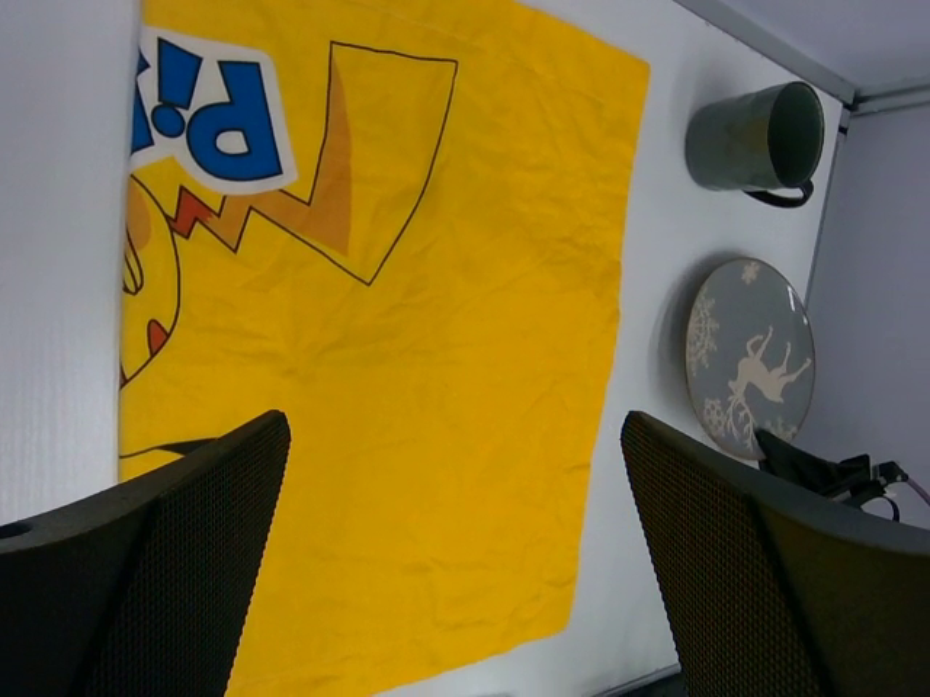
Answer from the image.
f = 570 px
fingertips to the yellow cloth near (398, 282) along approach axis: 8.4 in
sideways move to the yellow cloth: 1.7 in to the left
